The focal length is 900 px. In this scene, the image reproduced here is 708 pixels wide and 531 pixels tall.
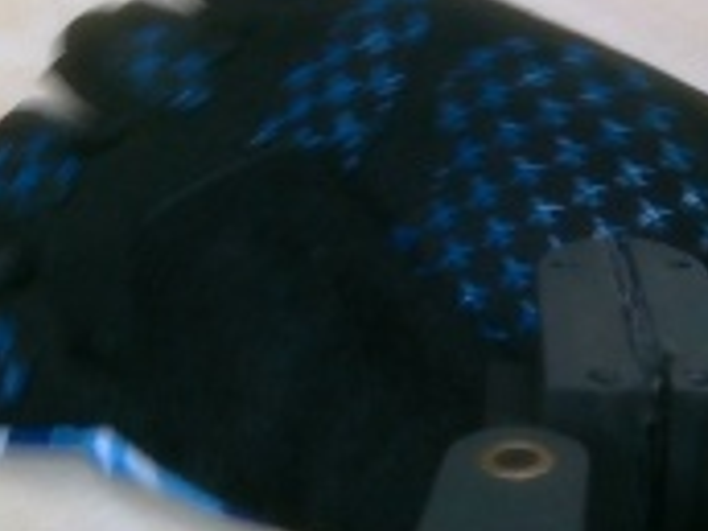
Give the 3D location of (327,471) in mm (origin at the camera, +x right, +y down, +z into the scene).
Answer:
(-2, 22, 98)

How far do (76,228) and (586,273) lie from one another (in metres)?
0.07

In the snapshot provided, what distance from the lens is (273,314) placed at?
108mm

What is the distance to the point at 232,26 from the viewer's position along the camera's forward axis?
148 millimetres

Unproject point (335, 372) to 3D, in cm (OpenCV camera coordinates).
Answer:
(-0.2, 1.2, 10.2)

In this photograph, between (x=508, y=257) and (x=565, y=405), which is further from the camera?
(x=508, y=257)

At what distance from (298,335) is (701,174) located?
52mm

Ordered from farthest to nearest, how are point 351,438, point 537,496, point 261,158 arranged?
1. point 261,158
2. point 351,438
3. point 537,496

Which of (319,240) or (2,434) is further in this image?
(2,434)

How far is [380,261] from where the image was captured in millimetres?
110

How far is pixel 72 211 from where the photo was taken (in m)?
0.13

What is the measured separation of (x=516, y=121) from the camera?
11.6 centimetres

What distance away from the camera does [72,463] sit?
0.431 feet

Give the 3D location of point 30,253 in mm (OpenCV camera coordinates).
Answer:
(-40, -2, 125)

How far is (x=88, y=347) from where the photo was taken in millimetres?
115

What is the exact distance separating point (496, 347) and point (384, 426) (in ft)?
0.05

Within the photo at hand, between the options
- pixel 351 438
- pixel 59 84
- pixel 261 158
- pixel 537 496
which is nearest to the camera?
pixel 537 496

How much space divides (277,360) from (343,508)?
0.73 inches

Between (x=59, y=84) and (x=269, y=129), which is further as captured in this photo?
(x=59, y=84)

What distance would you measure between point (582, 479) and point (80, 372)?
0.08 meters

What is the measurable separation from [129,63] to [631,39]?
0.08 meters

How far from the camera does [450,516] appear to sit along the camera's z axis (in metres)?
0.06

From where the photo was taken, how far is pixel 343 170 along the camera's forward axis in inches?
4.73
